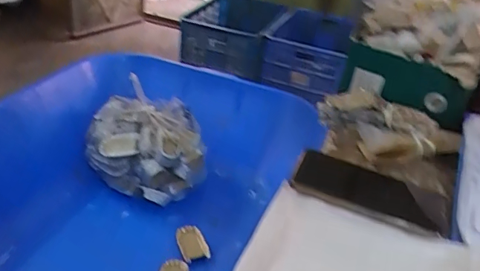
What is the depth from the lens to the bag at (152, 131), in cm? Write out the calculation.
Opposite edges: (102, 105), (195, 185)
Physical size across the view ≈ 21.8 cm
Size in the image = √((195 − 102)² + (185 − 105)²) = 123 px
Focal length ≈ 440 px
Depth = focal length × physical size ÷ size in the image = 440 × 21.8 ÷ 123 = 78.0 cm
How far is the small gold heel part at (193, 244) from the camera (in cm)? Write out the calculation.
Opposite edges: (185, 225), (198, 258)
Physical size across the view ≈ 5.6 cm
Size in the image = √((198 − 185)² + (258 − 225)²) = 35 px
Depth = focal length × physical size ÷ size in the image = 440 × 5.6 ÷ 35 = 70.4 cm
